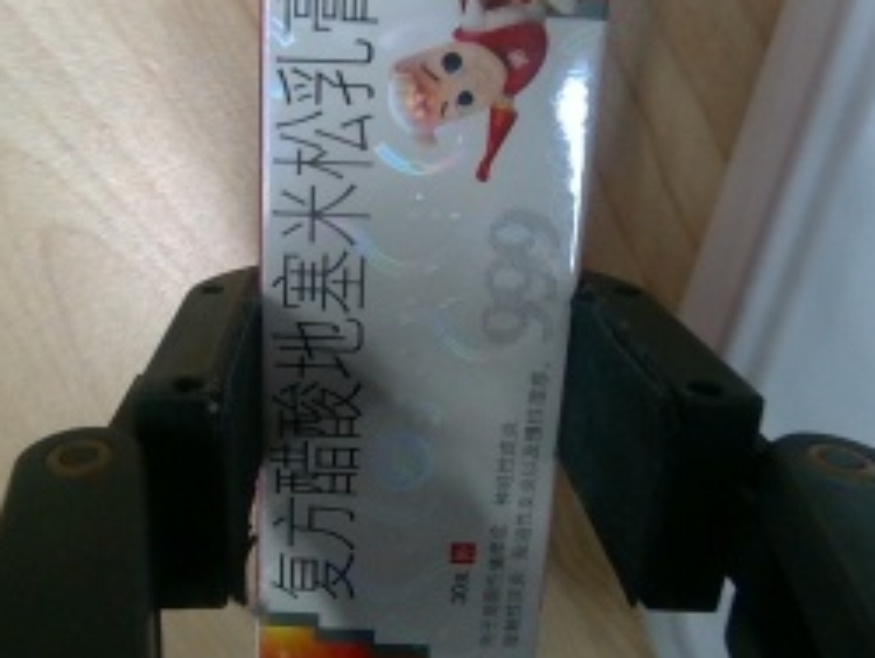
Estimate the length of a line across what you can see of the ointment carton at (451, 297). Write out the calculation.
Actual size ≈ 3.5 cm
Endpoints: (262, 293), (567, 300)
Apparent size = √((567 − 262)² + (300 − 293)²) = 305 px
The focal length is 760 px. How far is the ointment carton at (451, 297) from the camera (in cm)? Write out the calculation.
Depth = focal length × actual size / apparent size = 760 × 3.5 / 305 = 8.7 cm
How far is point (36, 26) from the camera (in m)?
0.12
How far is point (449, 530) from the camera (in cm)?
9.3
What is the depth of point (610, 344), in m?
0.08
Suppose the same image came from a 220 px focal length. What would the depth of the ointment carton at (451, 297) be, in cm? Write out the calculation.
Depth = focal length × actual size / apparent size = 220 × 3.5 / 305 = 2.5 cm
